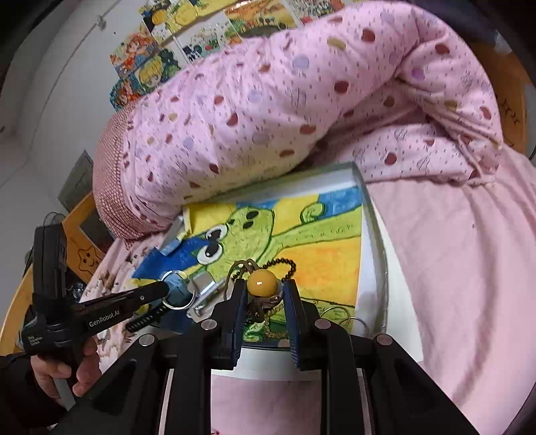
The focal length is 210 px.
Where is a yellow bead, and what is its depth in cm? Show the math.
Location: (261, 283)
Edge pixels: (246, 283), (277, 283)
Span in the image = 277 - 246 = 31 px
Real span ≈ 1.8 cm
Depth = focal length * real span / span in the image = 210 * 1.8 / 31 = 12.2 cm
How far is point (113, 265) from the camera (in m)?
0.475
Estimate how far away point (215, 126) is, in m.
0.238
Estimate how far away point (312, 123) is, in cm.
21.3
